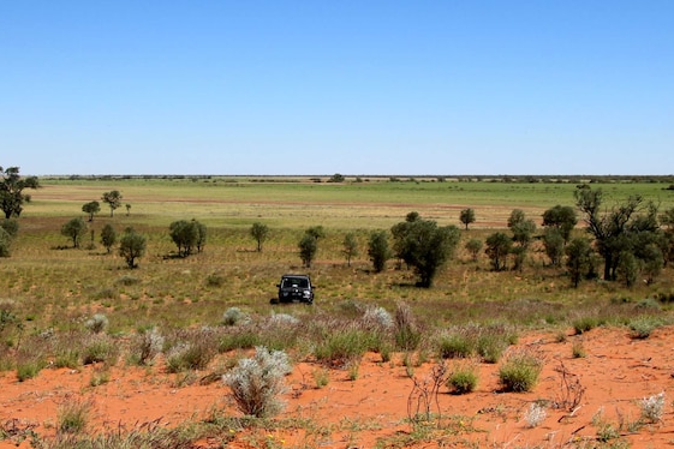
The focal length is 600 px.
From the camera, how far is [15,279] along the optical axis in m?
42.9

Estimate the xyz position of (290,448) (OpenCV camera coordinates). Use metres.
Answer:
(-0.57, 2.65, 7.19)

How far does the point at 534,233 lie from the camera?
68.2 m

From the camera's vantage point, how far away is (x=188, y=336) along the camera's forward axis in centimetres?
1498

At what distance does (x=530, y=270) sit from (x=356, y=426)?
4618 cm

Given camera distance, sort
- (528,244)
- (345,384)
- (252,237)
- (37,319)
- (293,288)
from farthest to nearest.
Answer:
1. (252,237)
2. (528,244)
3. (293,288)
4. (37,319)
5. (345,384)

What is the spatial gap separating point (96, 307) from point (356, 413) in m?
26.3

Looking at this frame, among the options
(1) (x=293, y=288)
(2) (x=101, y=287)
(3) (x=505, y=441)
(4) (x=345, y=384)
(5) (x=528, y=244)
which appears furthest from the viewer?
(5) (x=528, y=244)

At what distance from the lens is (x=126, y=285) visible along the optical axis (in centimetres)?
4006

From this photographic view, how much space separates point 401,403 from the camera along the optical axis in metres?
9.42

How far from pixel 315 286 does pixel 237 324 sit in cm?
2387

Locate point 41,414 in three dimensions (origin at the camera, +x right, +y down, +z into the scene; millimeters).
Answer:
(-4623, 2973, 9220)

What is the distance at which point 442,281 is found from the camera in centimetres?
4549

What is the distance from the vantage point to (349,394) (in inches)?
398

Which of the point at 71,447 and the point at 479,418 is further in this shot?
the point at 479,418

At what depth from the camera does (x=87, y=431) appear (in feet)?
25.1

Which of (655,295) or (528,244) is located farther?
(528,244)

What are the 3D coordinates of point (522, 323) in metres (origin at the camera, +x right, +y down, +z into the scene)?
(5.65, 3.03, 18.92)

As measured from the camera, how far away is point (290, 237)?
245ft

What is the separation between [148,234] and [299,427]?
70.5 metres

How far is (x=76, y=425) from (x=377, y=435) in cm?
395

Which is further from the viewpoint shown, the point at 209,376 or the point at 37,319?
the point at 37,319

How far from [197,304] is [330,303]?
7118mm
